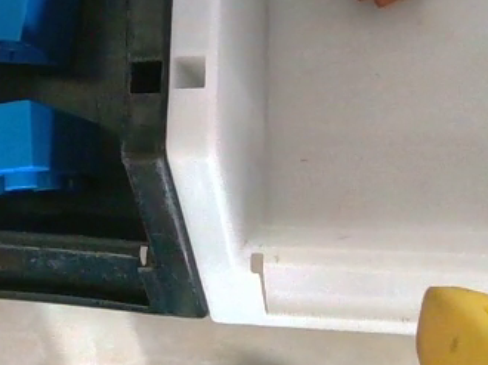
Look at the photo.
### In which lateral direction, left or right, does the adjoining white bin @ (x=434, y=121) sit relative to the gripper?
right

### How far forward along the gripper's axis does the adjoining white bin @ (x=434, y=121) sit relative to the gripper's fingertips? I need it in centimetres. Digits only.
8.9

